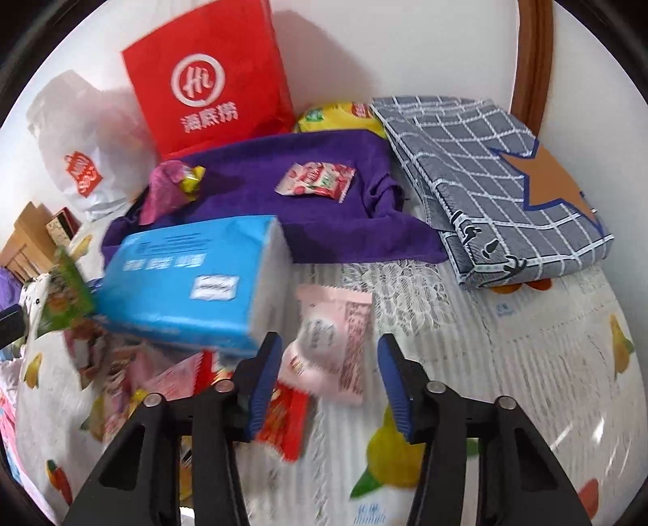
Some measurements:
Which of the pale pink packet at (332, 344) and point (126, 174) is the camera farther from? point (126, 174)
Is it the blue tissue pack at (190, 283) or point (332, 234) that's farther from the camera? point (332, 234)
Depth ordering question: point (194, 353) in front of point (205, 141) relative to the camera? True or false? true
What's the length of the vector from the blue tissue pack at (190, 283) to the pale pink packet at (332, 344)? 0.09 metres
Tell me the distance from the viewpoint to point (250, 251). 0.14 metres
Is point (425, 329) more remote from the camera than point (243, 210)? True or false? false
